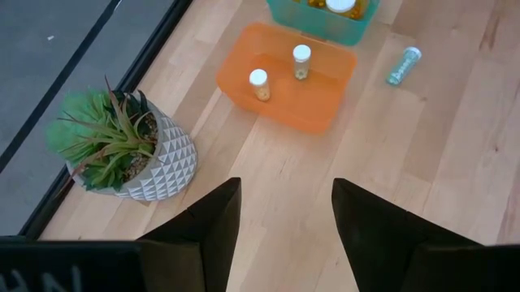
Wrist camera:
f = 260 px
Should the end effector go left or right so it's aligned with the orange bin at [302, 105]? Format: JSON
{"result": "right"}

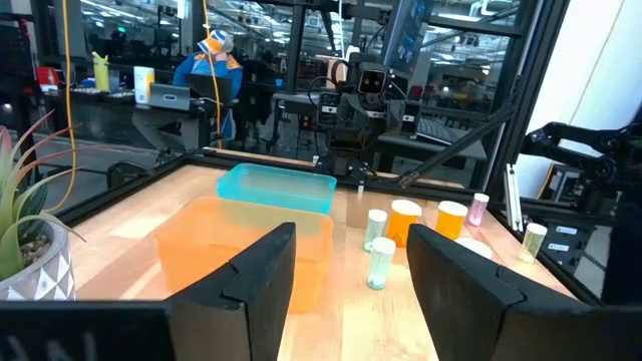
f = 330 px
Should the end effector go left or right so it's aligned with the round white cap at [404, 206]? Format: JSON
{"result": "right"}

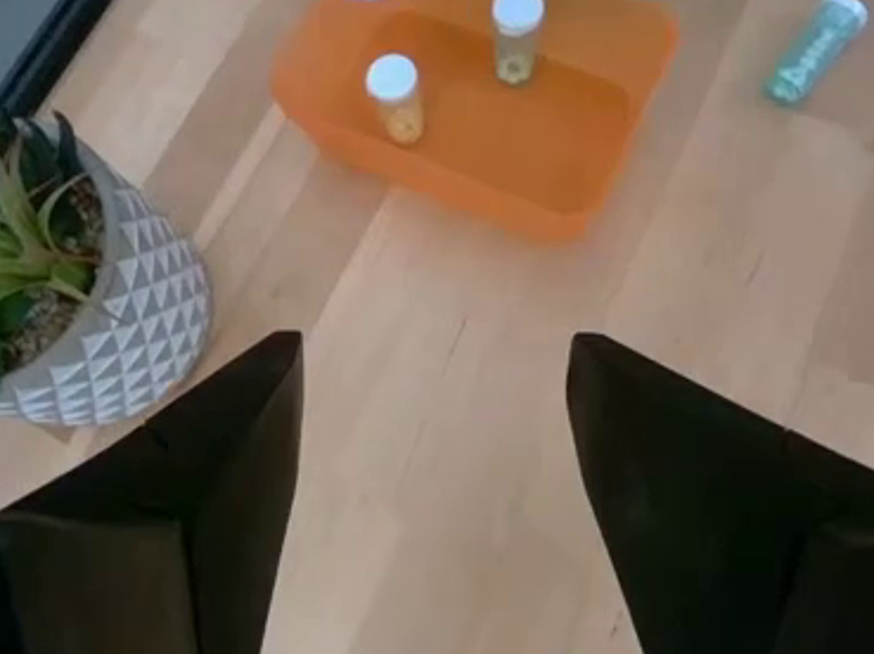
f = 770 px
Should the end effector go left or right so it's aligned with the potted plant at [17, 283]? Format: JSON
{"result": "left"}

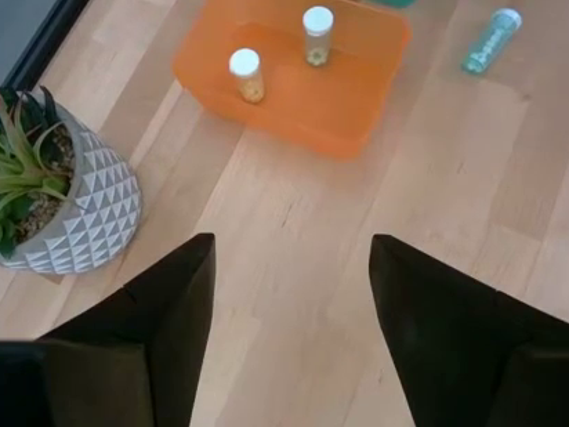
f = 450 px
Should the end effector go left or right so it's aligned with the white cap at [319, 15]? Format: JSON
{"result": "right"}

